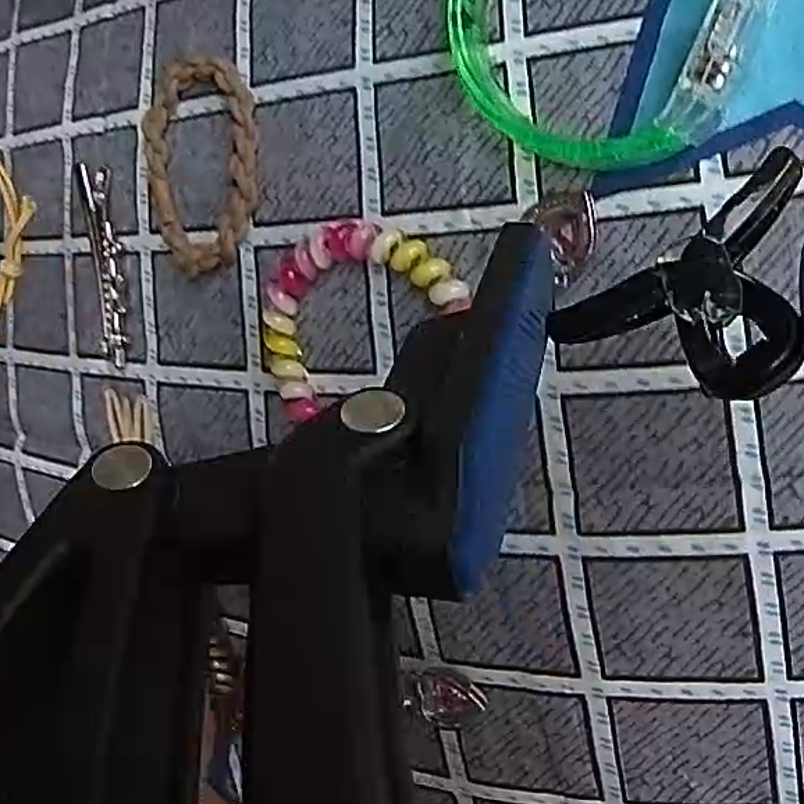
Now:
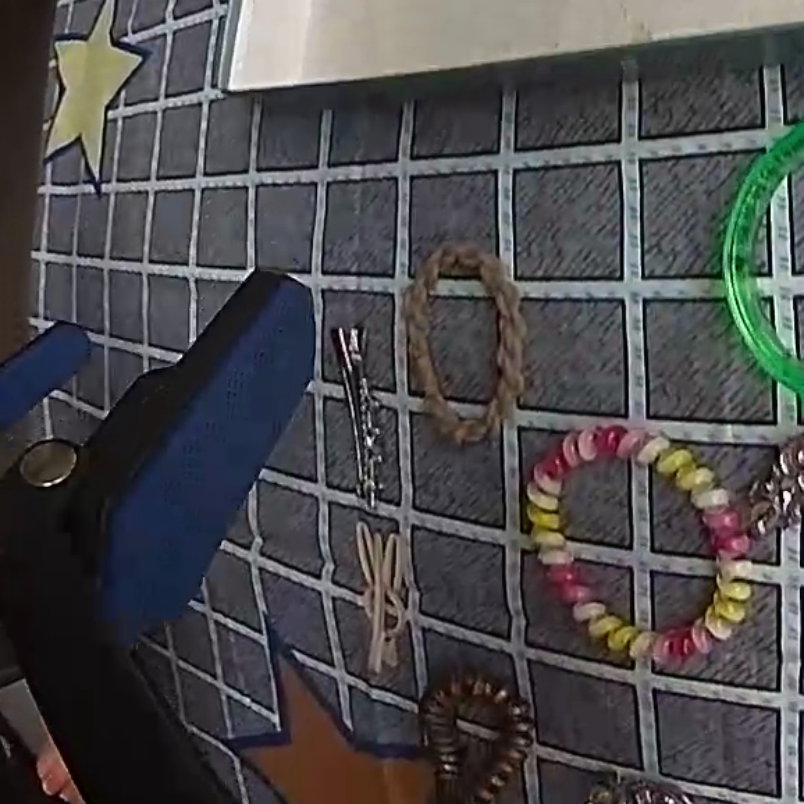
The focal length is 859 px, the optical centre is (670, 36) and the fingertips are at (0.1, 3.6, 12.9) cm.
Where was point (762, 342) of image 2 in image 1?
[494, 106]
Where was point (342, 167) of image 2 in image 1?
[95, 8]
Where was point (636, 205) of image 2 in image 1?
out of view
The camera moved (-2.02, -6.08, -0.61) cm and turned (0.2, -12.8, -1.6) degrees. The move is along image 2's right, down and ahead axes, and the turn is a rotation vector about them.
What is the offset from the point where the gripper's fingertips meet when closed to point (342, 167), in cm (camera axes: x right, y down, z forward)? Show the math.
Match in image 1: (95, 8)
Lens distortion: too large to triangulate
Depth ≈ 29.2 cm
Right of the camera ≈ -11.8 cm
Down from the camera ≈ 4.7 cm
From the fingertips = (right, down, depth) - fingertips = (-11.8, 4.7, 29.2) - (0.1, 3.6, 12.9) = (-11.9, 1.1, 16.3) cm
Is that point where the fingertips would close? no
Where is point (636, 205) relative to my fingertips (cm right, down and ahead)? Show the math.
Match in image 1: out of view, so can't triangulate
Depth ≈ 23.7 cm
Right of the camera = (x - centre x) · depth / focal length = (636 - 670) · 23.7 / 859 = -0.9 cm
Down from the camera = (y - centre y) · depth / focal length = (205 - 36) · 23.7 / 859 = 4.7 cm
From the fingertips = (right, down, depth) - fingertips = (-0.9, 4.7, 23.7) - (0.1, 3.6, 12.9) = (-1.0, 1.1, 10.8) cm
Is that point where the fingertips would close? no
